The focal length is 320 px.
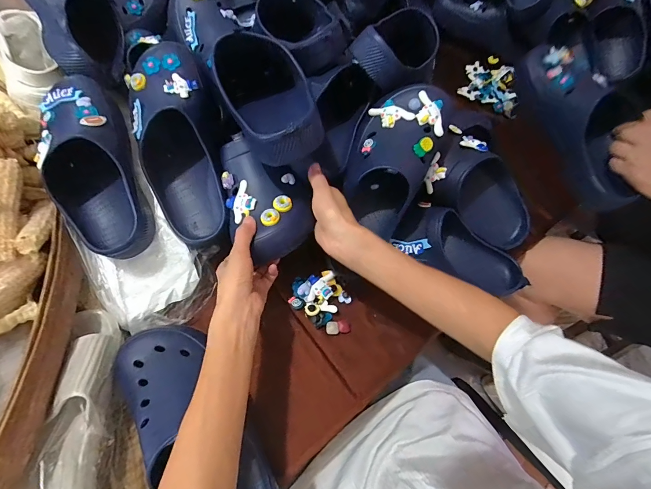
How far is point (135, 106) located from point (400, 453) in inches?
24.75

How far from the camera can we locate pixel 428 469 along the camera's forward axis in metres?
0.444

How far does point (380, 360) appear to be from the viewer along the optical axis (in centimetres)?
46.0

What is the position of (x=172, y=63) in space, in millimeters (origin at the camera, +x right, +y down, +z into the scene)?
(-220, -260, 467)

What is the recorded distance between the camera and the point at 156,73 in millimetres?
468

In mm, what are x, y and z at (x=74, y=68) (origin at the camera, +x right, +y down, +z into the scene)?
(-366, -256, 472)

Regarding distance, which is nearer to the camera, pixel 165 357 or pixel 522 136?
pixel 165 357

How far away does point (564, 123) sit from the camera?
51.5 cm

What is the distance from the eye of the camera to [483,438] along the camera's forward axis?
20.04 inches

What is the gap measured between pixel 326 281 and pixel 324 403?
16.7 cm

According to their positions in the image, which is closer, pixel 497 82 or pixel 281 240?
pixel 281 240

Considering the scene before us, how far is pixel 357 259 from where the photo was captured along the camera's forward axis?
14.69 inches

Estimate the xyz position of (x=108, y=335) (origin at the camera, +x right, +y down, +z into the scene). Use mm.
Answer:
(-282, 118, 422)

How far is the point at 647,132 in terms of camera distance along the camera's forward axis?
0.455 m

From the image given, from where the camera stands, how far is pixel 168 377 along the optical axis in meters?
0.383

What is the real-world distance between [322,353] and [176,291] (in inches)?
8.91

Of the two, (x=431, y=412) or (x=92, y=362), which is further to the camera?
(x=431, y=412)

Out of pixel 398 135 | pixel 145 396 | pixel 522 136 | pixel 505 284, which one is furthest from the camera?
pixel 522 136

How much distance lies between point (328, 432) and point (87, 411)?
275 millimetres

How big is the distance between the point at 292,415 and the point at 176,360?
0.164m

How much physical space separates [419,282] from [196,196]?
32.9cm

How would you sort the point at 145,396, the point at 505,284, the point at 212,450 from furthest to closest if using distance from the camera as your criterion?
the point at 505,284 → the point at 145,396 → the point at 212,450

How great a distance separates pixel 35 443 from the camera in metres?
0.336
